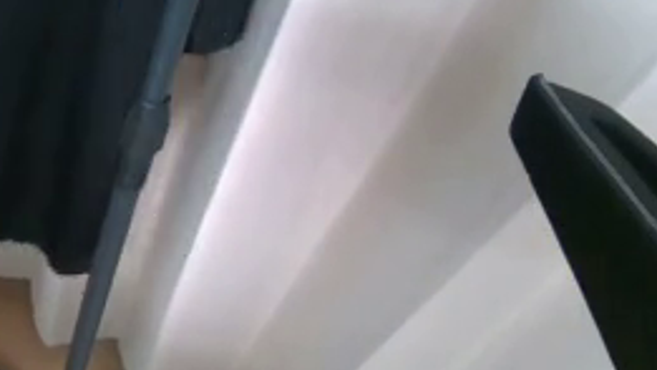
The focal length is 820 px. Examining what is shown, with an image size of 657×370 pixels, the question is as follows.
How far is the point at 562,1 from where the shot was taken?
1.951 ft

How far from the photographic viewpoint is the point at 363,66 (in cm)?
70.7

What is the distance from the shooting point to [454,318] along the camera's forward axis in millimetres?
798

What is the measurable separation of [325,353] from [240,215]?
19.2cm

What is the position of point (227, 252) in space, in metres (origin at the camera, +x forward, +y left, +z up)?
(0.894, 0.111, -0.075)

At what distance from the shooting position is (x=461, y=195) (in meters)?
0.71

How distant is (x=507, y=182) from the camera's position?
0.67m

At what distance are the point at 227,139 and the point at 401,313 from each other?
0.762 feet

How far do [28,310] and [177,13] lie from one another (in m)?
0.89

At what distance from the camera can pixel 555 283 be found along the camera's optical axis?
752mm

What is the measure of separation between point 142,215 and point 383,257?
12.31 inches

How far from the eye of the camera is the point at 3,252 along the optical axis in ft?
3.92

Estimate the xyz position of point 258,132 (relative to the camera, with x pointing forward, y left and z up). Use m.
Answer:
(0.746, 0.065, 0.048)

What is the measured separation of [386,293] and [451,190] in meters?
0.15

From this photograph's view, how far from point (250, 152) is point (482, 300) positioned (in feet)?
0.80

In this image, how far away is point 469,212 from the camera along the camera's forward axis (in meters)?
0.71

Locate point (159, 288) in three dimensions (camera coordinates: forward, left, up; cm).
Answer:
(98.5, 20.6, -12.7)

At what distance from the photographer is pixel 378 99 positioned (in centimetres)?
73.5
